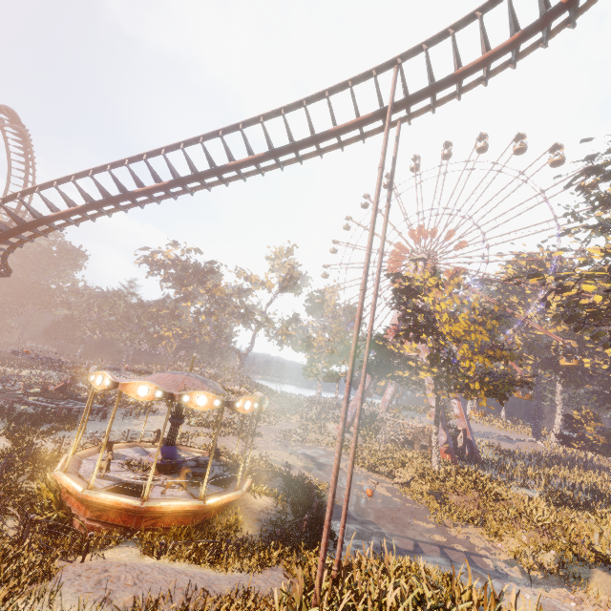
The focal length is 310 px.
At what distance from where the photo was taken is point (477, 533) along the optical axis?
58.7 ft

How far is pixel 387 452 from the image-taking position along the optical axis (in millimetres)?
35438

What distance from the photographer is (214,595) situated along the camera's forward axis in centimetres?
737

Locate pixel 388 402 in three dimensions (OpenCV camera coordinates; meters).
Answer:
(13.28, 15.58, 49.12)

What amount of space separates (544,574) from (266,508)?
12.9 meters

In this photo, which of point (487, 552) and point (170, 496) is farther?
point (487, 552)

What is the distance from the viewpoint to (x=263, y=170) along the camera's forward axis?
550 inches

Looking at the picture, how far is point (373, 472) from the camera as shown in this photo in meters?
27.1

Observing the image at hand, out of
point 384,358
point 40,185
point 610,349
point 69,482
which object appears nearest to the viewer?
point 69,482

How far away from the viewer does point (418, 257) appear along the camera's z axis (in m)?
46.2

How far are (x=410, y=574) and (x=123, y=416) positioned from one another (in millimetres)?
25359

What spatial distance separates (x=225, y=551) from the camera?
31.6 feet

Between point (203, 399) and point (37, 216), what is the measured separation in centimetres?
1221

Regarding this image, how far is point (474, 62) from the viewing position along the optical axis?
1011 centimetres

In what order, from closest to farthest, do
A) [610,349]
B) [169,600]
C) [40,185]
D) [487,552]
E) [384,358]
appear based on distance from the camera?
[169,600], [40,185], [487,552], [384,358], [610,349]

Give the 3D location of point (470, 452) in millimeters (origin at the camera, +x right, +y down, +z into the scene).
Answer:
(21226, 19011, 39375)

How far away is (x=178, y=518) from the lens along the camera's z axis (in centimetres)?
1084

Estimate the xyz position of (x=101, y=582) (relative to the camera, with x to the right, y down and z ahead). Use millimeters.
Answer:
(-4900, 6667, 7344)

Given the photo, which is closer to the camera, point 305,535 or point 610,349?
point 305,535

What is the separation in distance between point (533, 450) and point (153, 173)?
6487 cm

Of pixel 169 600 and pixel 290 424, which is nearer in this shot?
pixel 169 600

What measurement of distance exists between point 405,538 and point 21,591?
15.4 m

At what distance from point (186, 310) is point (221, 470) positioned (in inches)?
2721
